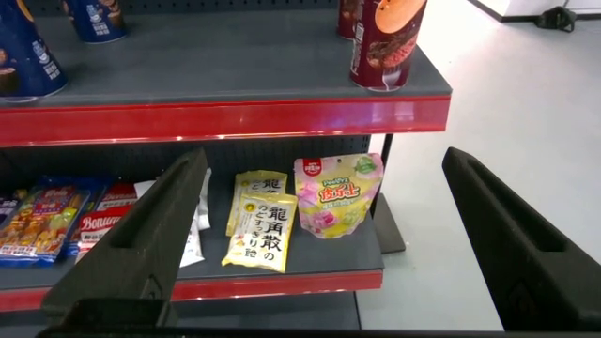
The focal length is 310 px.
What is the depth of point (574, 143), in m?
1.718
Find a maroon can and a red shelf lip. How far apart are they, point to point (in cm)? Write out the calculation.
Maroon can: pixel (389, 18), depth ≈ 28.1 cm
Red shelf lip: pixel (163, 122), depth ≈ 32.7 cm
Gap across the image ≈ 24.2 cm
Depth gap = 32.7 − 28.1 = 4.6 cm
Straight-line distance = √(gap across the image² + depth gap²) = √(24.2² + 4.6²) = 24.6 cm
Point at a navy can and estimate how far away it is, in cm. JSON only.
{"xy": [95, 15], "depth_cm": 42.3}
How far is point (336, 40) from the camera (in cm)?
43.4
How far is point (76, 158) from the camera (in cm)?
76.4
